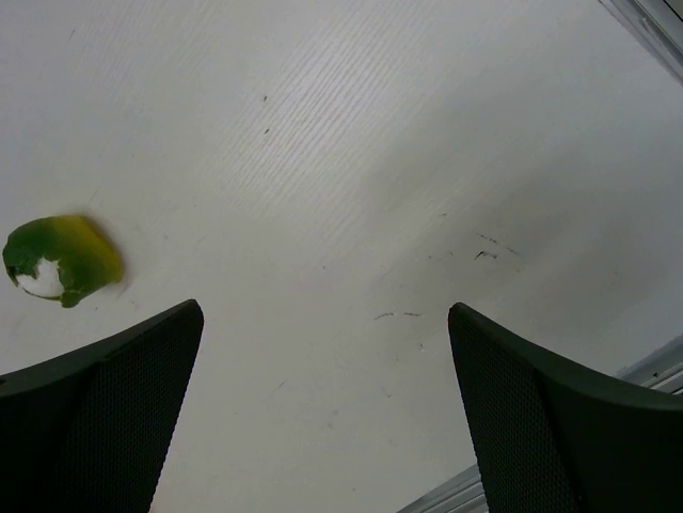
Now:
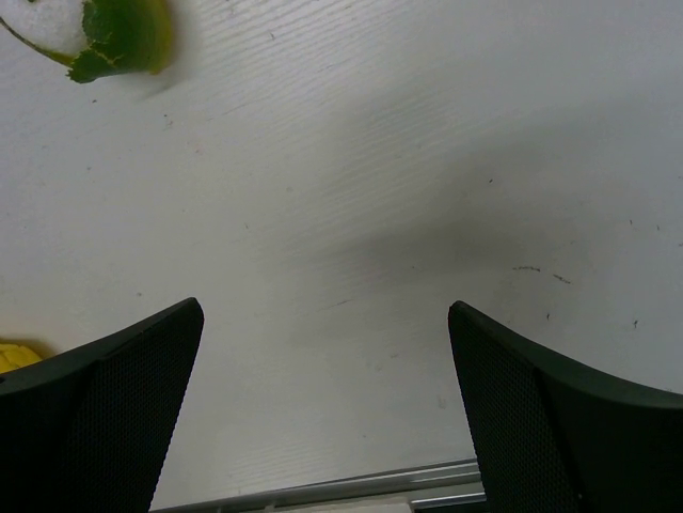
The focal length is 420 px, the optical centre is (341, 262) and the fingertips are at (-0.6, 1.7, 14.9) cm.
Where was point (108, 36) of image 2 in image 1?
[72, 281]
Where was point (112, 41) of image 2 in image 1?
[75, 282]
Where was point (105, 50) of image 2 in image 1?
[73, 288]
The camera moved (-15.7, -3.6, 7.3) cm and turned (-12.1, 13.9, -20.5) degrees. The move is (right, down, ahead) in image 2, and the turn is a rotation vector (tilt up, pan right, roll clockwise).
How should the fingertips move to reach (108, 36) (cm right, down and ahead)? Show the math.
In image 1: (72, 281)
Lens distortion: small
Without the rotation = (72, 281) rotated by (12.1, -13.9, 20.5) degrees = (-85, 43)
Parallax in x = -85 − 108 = -193 px
Pixels from centre = -85 − 341 = -426 px
Depth = (focal length × move right − pixels from centre × move ahead) ÷ parallax = (420 × (-15.7) − (-426) × 7.3) ÷ (-193) = (-6594 − (-3109.8)) ÷ (-193) = -3484.2 ÷ (-193) = 18.1 cm
Right of the camera ≈ -10.3 cm
Down from the camera ≈ -9.9 cm
Offset = (right, down, depth) − fingertips = (-10.3, -9.9, 18.1) − (-0.6, 1.7, 14.9) = (-9.7, -11.6, 3.2) cm
Is that point where the fingertips would close? no
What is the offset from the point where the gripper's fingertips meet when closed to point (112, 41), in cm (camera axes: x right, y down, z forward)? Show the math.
In image 1: (75, 282)
Lens distortion: small
Without the rotation = (75, 282) rotated by (12.1, -13.9, 20.5) degrees = (-81, 46)
Parallax in x = -81 − 112 = -193 px
Pixels from centre = -81 − 341 = -422 px
Depth = (focal length × move right − pixels from centre × move ahead) ÷ parallax = (420 × (-15.7) − (-422) × 7.3) ÷ (-193) = (-6594 − (-3080.6)) ÷ (-193) = -3513.4 ÷ (-193) = 18.2 cm
Right of the camera ≈ -10.1 cm
Down from the camera ≈ -9.8 cm
Offset = (right, down, depth) − fingertips = (-10.1, -9.8, 18.2) − (-0.6, 1.7, 14.9) = (-9.5, -11.5, 3.3) cm
Is that point where the fingertips would close? no
